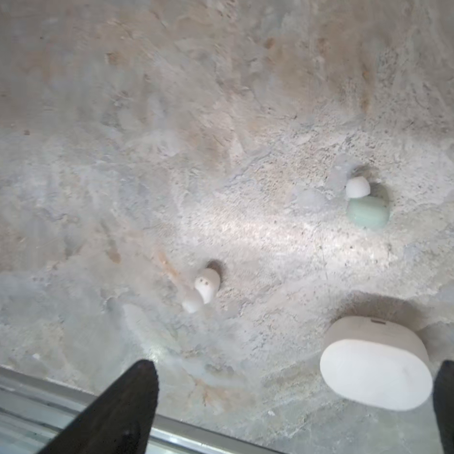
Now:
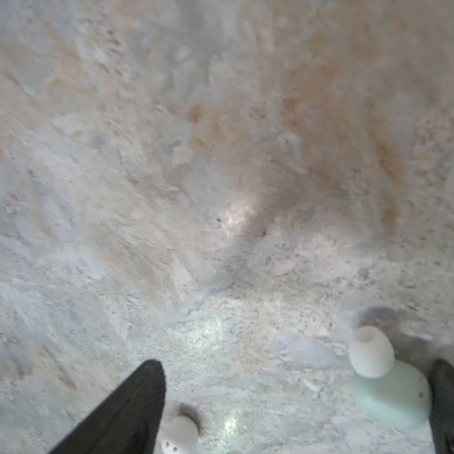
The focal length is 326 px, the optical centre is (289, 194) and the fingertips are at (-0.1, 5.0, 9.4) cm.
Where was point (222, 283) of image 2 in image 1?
[262, 153]
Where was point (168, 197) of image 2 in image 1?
[240, 93]
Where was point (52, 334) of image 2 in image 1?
[115, 209]
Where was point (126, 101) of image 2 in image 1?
[229, 33]
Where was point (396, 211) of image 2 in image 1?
[368, 101]
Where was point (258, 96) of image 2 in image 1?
[305, 35]
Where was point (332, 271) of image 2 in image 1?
[331, 140]
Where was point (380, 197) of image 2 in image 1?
[360, 93]
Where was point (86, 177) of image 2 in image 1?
[187, 79]
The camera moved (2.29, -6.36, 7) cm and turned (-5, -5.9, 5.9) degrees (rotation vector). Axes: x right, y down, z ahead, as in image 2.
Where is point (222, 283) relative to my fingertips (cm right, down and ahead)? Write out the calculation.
Same point in image 1: (262, 153)
Lens distortion: small
With the camera's turn undone = (262, 153) rotated by (5, 5.9, -5.9) degrees = (290, 125)
Shift in y = 125 - 283 = -158 px
Pixels from centre = 125 - 194 = -69 px
Depth = (focal length * move down - pixels from centre * move ahead) / shift = (326 * (-6.36) - (-69) * 7) / (-158) = (-2073.36 - (-483)) / (-158) = -1590.36 / (-158) = 10.1 cm
Right of the camera ≈ -2.1 cm
Down from the camera ≈ 2.6 cm
From the fingertips = (right, down, depth) - fingertips = (-2.1, 2.6, 10.1) - (-0.1, 5.0, 9.4) = (-2.0, -2.4, 0.7) cm
Between the fingers? no
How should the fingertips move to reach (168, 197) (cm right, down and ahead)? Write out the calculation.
Same point in image 1: (240, 93)
Lens distortion: small, but non-square pixels can throw off triangulation
Depth by eye ≈ 10.0 cm
Right of the camera = (x - centre x) * depth / focal length = (168 - 289) * 10.0 / 326 = -3.7 cm
Down from the camera = (y - centre y) * depth / focal length = (197 - 194) * 10.0 / 326 = 0.1 cm
From the fingertips = (right, down, depth) - fingertips = (-3.7, 0.1, 10.0) - (-0.1, 5.0, 9.4) = (-3.6, -4.9, 0.6) cm
Between the fingers? no
